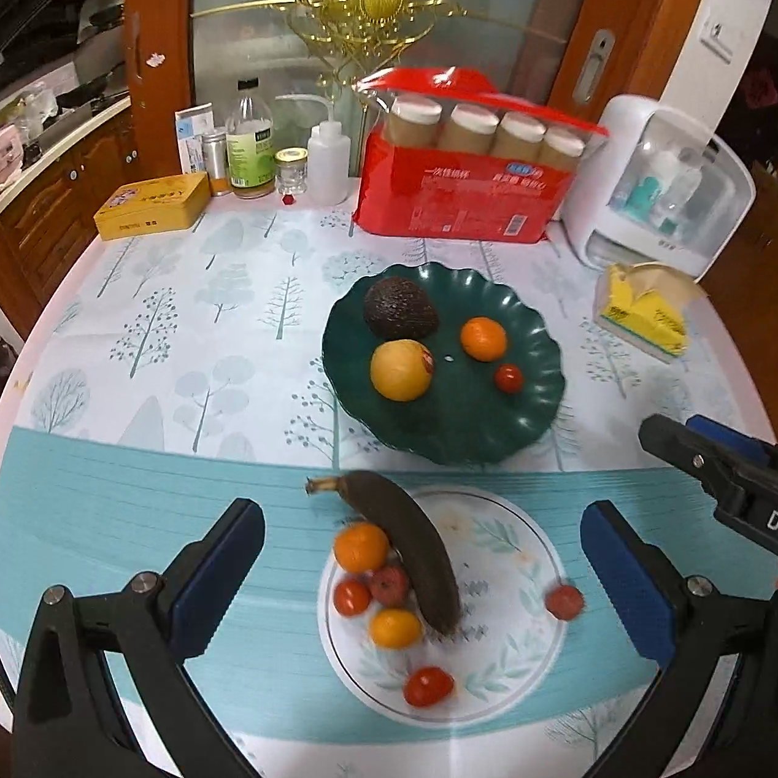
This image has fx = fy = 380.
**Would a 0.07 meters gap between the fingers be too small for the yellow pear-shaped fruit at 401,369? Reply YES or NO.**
NO.

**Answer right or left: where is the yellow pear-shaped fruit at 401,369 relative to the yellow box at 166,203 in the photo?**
right

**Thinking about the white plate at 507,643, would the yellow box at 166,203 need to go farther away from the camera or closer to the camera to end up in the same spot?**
closer

